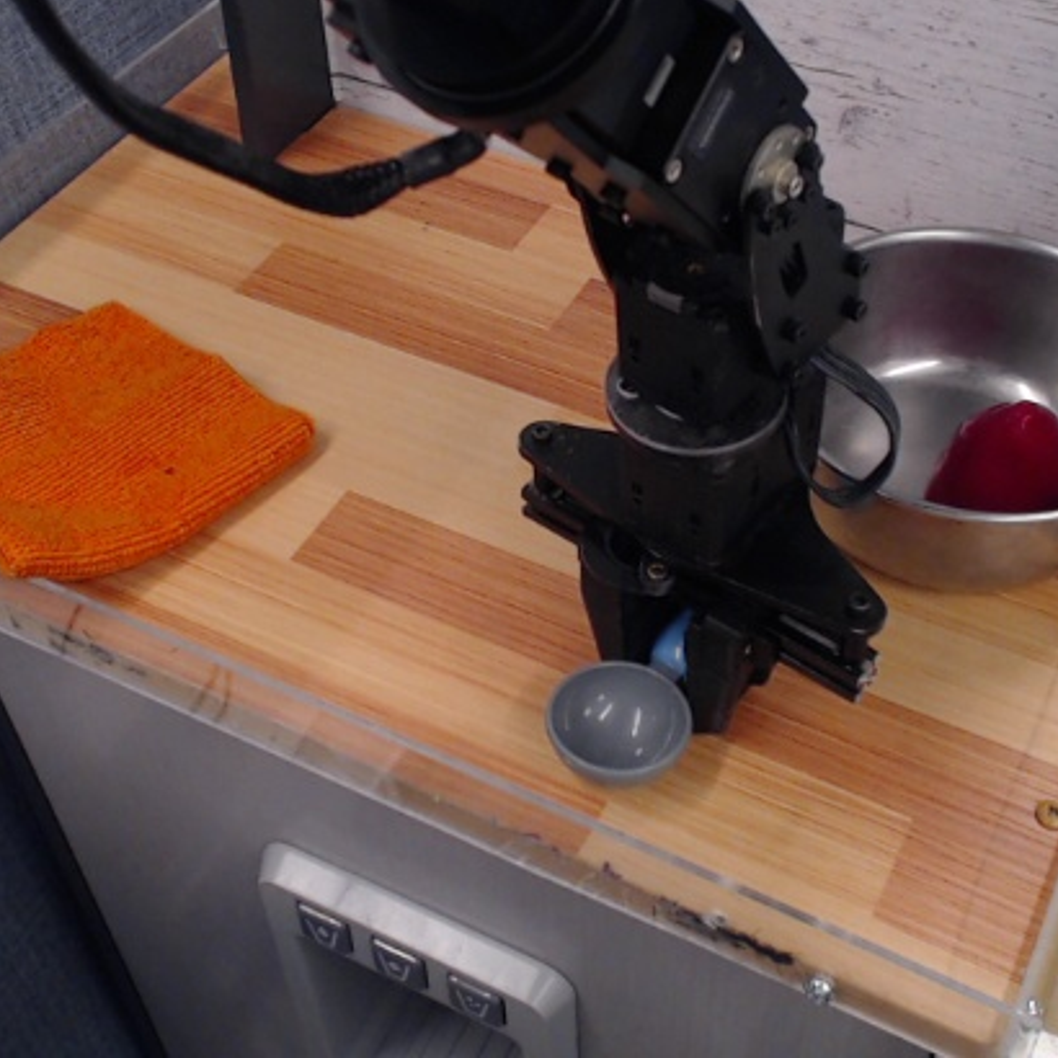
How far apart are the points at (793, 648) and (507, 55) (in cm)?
19.9
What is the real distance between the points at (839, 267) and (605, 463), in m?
0.09
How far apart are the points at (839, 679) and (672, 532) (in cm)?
5.3
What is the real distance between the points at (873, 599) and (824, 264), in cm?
8.6
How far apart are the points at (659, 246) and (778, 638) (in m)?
0.11
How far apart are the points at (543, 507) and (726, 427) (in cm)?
8.9
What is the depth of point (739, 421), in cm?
33.4
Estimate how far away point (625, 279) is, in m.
0.32
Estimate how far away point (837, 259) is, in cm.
31.6
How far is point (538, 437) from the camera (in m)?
0.39
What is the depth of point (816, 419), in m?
0.37
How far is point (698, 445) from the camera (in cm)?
33.0
